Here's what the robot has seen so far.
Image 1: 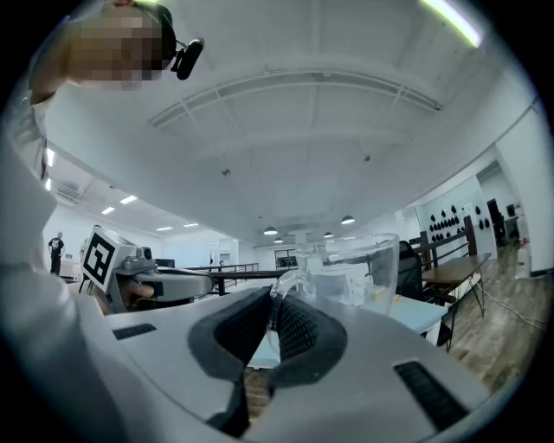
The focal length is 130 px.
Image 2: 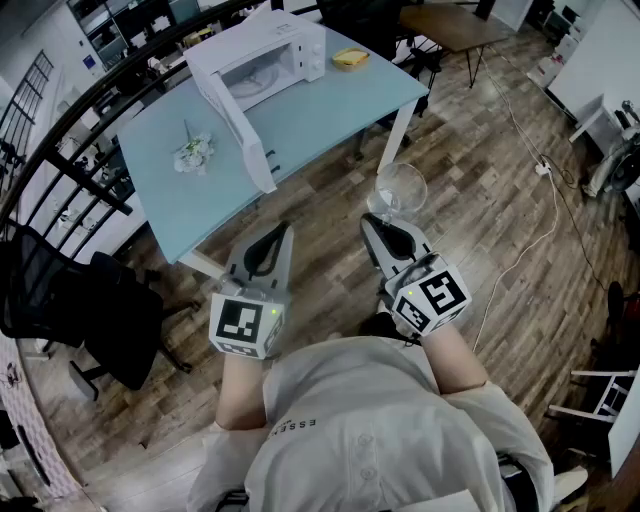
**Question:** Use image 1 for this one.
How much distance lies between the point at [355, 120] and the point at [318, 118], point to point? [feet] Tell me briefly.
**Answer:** Around 2.6 ft, point to point.

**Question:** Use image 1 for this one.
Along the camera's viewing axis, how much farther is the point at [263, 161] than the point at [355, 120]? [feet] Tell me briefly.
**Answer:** By about 3.1 ft.

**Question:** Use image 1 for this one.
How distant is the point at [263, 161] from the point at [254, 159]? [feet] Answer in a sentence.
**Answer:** My estimate is 0.7 ft.

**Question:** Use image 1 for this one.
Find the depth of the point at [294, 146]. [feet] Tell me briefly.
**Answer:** Looks like 8.8 ft.

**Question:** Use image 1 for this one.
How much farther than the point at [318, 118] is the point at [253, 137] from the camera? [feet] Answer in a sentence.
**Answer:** Depth difference is 1.0 ft.

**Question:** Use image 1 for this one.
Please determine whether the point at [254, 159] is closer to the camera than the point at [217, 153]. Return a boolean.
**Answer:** False

